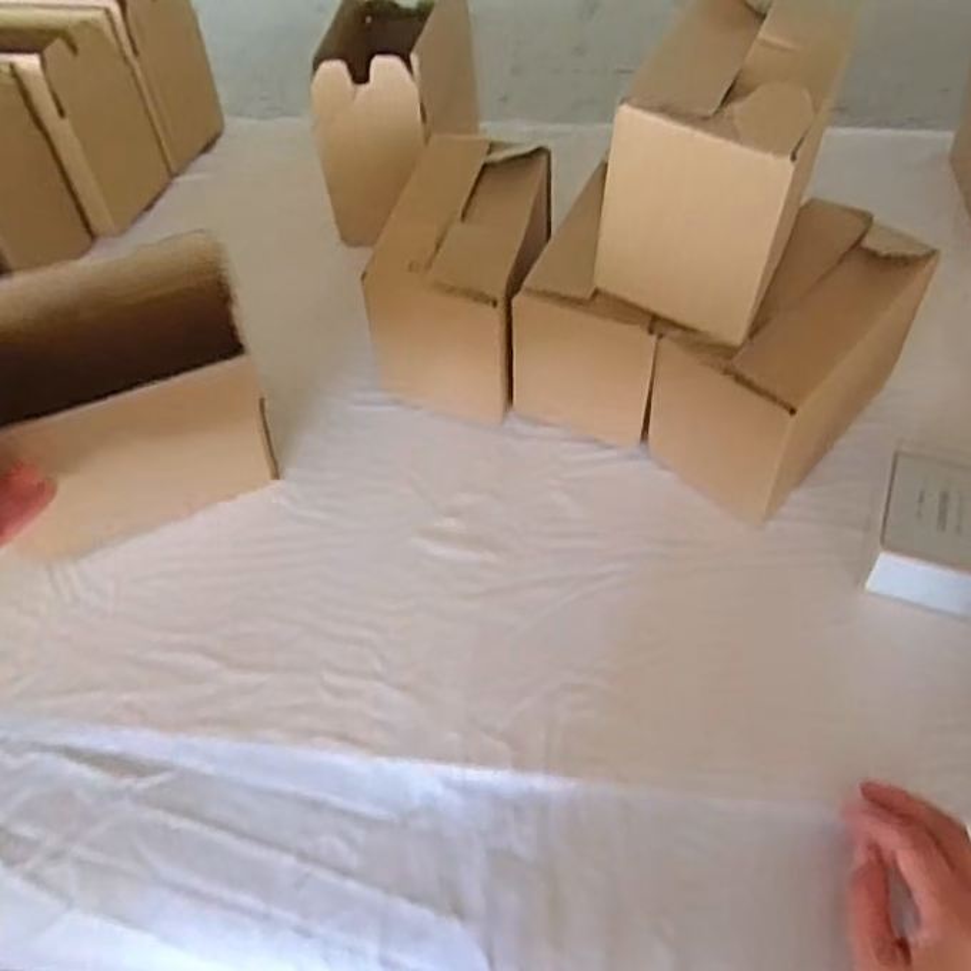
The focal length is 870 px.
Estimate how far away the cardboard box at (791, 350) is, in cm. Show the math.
Opposite edges: (887, 226), (675, 473)
True size ≈ 21.9 cm
Size in pixels = √((887 - 675)² + (473 - 226)²) = 326 px
Depth = focal length × true size / size in pixels = 870 × 21.9 / 326 = 58.4 cm
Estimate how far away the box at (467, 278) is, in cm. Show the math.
Opposite edges: (481, 134), (418, 405)
True size ≈ 21.0 cm
Size in pixels = √((481 - 418)² + (405 - 134)²) = 278 px
Depth = focal length × true size / size in pixels = 870 × 21.0 / 278 = 65.7 cm
